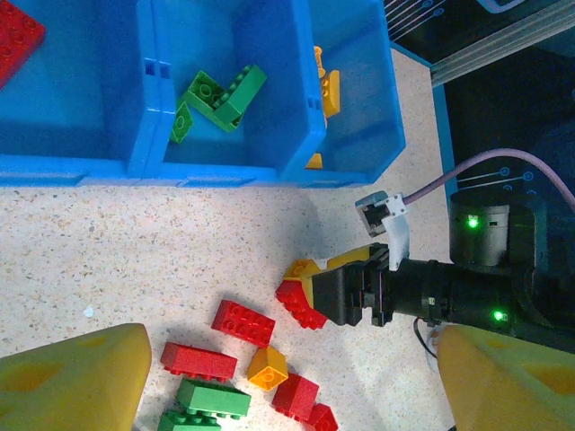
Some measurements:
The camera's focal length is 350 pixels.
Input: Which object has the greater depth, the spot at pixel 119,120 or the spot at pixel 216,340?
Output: The spot at pixel 216,340
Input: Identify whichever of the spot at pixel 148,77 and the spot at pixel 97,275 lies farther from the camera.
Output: The spot at pixel 97,275
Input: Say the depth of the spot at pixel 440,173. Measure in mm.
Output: 712 mm
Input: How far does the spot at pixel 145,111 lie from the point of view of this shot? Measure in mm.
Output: 238 mm
